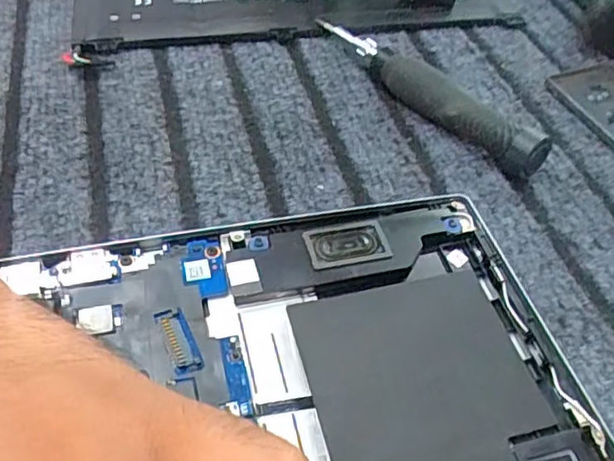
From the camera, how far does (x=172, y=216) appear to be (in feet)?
0.80

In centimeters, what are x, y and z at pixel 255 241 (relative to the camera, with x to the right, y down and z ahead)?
(-1.8, 0.4, 21.7)

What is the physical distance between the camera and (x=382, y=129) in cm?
28.4

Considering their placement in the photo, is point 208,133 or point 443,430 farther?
point 208,133

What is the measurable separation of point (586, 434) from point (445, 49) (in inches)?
8.94

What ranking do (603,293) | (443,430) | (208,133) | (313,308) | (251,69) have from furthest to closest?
(251,69), (208,133), (603,293), (313,308), (443,430)

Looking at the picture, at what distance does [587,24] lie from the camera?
340 mm

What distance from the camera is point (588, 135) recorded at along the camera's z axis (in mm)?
291

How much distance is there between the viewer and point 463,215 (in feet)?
0.77

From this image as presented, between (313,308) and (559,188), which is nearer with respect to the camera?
(313,308)

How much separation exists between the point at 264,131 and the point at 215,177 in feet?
0.12

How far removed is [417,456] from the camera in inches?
6.70

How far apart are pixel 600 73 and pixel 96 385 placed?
1.016ft

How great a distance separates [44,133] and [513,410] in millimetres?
224

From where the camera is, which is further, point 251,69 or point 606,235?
point 251,69

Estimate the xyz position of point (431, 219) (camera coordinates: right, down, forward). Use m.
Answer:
(0.047, -0.004, 0.229)

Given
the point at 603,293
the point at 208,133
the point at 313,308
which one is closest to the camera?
the point at 313,308

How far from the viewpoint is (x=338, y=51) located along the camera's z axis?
1.081 ft

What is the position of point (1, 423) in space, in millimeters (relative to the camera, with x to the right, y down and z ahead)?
(-53, 34, 105)

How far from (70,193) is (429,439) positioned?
6.68 inches

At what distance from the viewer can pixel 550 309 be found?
221 millimetres

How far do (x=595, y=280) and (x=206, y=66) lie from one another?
0.693ft

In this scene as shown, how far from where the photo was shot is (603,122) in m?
0.30
